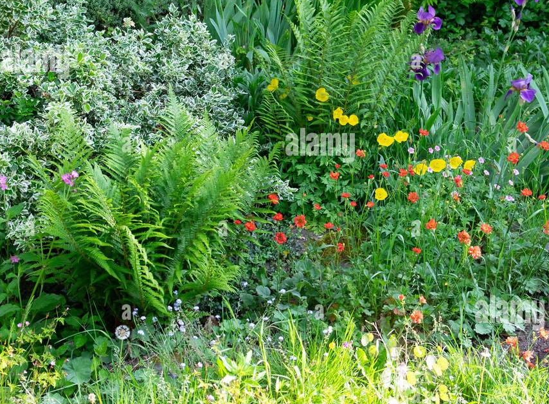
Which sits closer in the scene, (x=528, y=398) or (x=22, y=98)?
(x=528, y=398)

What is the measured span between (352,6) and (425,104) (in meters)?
1.27

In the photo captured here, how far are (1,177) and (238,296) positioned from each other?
4.16ft

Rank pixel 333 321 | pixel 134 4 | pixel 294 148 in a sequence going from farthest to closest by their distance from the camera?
pixel 134 4
pixel 294 148
pixel 333 321

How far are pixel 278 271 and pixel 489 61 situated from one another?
3022mm

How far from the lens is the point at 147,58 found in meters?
4.47

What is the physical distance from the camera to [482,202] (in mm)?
3950

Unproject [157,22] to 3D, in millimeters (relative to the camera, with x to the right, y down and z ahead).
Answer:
(-762, -1166, 4764)

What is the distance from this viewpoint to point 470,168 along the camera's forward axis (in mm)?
3792

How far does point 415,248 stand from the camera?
11.3 ft

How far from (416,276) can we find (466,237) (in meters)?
0.34

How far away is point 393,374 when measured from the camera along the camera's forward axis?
9.28 feet

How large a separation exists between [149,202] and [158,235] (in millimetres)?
244

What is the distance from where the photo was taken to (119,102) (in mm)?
4190

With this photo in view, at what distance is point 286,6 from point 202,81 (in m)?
1.15

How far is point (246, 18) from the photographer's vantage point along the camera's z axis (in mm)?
5178

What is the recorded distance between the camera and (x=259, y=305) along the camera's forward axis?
3.52m

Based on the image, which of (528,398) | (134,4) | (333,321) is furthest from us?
(134,4)

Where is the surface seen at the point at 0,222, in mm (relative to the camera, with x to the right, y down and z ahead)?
(-1260, 91, 3453)

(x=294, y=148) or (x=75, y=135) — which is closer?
(x=75, y=135)

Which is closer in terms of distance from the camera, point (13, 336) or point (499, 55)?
point (13, 336)

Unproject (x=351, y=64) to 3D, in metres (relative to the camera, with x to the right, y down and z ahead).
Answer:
(0.45, -0.80, 4.19)

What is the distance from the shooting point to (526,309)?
11.2ft
